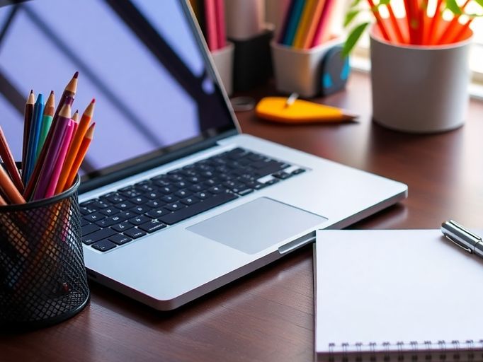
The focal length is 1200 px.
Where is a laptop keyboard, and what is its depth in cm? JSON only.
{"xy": [176, 196], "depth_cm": 101.3}
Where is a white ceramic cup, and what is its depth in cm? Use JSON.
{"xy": [419, 85], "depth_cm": 117.1}
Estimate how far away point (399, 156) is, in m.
1.154
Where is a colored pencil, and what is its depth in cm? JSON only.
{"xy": [54, 125], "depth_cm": 86.4}
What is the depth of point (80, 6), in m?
1.048
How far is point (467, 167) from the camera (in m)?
1.138
